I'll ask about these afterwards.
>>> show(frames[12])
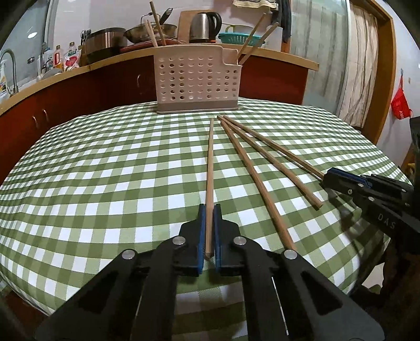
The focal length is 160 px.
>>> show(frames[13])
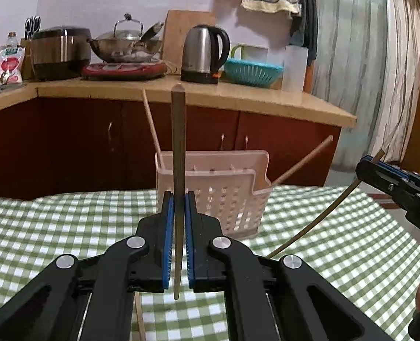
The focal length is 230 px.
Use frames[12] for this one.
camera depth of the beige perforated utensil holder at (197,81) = 290 millimetres
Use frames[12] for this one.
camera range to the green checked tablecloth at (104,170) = 170 millimetres
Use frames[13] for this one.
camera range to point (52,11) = 895 millimetres
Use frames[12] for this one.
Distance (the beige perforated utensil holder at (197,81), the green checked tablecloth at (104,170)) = 239 millimetres
